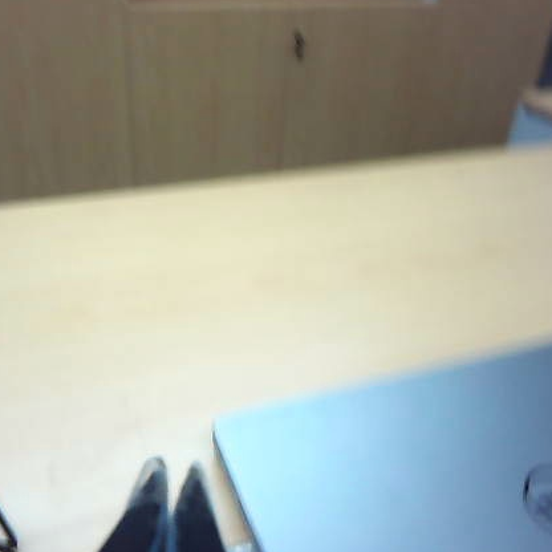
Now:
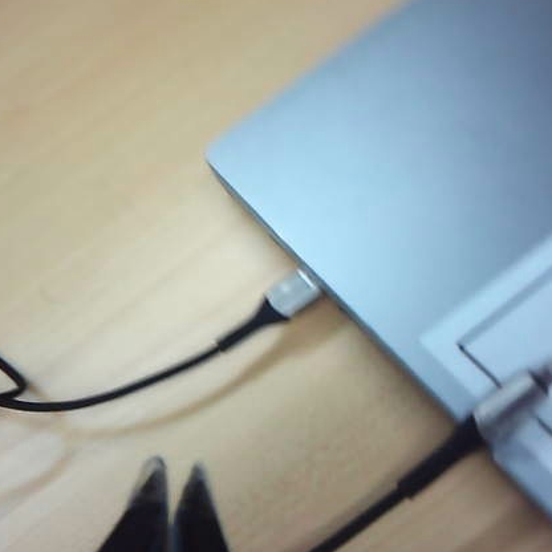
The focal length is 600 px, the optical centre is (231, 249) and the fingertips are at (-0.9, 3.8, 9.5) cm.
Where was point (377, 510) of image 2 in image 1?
out of view
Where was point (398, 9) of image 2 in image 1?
[396, 380]
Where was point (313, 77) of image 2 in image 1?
[313, 399]
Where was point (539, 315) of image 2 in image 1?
out of view
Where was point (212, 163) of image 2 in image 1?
[215, 430]
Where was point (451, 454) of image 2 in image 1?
out of view
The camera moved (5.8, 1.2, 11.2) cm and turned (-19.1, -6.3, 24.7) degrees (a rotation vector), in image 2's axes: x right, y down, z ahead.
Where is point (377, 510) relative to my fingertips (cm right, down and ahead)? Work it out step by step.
In image 1: out of view, so can't triangulate
Estimated depth ≈ 16.3 cm
Right of the camera = (x - centre x) · depth / focal length = (377 - 231) · 16.3 / 600 = 4.0 cm
Down from the camera = (y - centre y) · depth / focal length = (510 - 249) · 16.3 / 600 = 7.1 cm
Offset = (right, down, depth) - fingertips = (4.0, 7.1, 16.3) - (-0.9, 3.8, 9.5) = (4.9, 3.3, 6.8) cm
Would closing now pinch that exact spot? no
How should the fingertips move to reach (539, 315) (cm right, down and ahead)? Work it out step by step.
In image 1: out of view, so can't triangulate
Estimated depth ≈ 16.9 cm
Right of the camera = (x - centre x) · depth / focal length = (539 - 231) · 16.9 / 600 = 8.7 cm
Down from the camera = (y - centre y) · depth / focal length = (315 - 249) · 16.9 / 600 = 1.9 cm
Offset = (right, down, depth) - fingertips = (8.7, 1.9, 16.9) - (-0.9, 3.8, 9.5) = (9.6, -1.9, 7.4) cm
Would closing now pinch that exact spot? no
